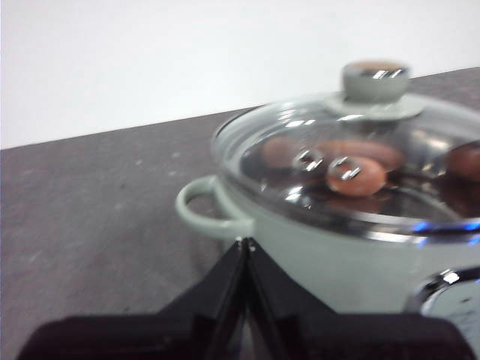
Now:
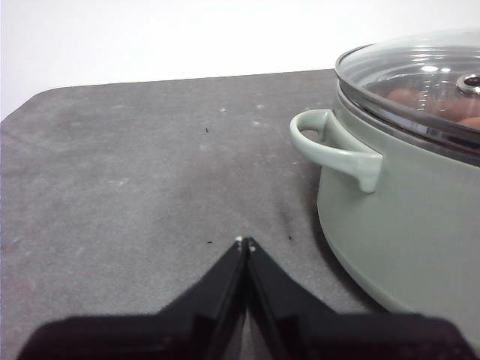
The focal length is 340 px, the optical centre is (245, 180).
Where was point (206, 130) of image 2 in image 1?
[122, 186]
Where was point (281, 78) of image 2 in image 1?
[195, 123]
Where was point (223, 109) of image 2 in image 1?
[138, 162]
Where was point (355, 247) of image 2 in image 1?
hidden
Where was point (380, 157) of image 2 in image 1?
[250, 222]
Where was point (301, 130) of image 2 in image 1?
[188, 199]
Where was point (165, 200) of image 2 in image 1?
[80, 271]
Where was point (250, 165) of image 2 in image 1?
[167, 219]
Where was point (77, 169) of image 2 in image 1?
out of view
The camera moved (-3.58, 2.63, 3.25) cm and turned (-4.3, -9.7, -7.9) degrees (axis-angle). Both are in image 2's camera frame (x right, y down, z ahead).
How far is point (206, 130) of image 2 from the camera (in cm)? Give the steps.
In image 1: (122, 186)
Lens distortion: small
Without the rotation = (122, 186) rotated by (4.3, 9.7, 7.9) degrees = (186, 148)
Shift in x = 186 − 206 = -20 px
Pixels from centre = 186 − 245 = -59 px
Depth = (focal length × move right − pixels from centre × move ahead) / shift = (340 × (-3.58) − (-59) × 3.25) / (-20) = (-1217.2 − (-191.75)) / (-20) = -1025.45 / (-20) = 51.3 cm
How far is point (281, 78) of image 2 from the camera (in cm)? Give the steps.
In image 1: (195, 123)
Lens distortion: small
Without the rotation = (195, 123) rotated by (4.3, 9.7, 7.9) degrees = (263, 95)
Shift in x = 263 − 281 = -18 px
Pixels from centre = 263 − 245 = 18 px
Depth = (focal length × move right − pixels from centre × move ahead) / shift = (340 × (-3.58) − 18 × 3.25) / (-18) = (-1217.2 − 58.5) / (-18) = -1275.7 / (-18) = 70.9 cm
